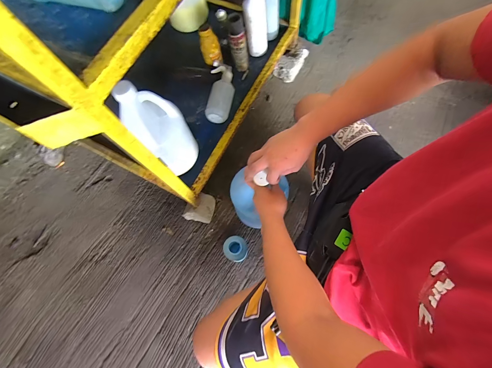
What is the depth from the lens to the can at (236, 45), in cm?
74.7
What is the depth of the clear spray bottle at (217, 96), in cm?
75.0
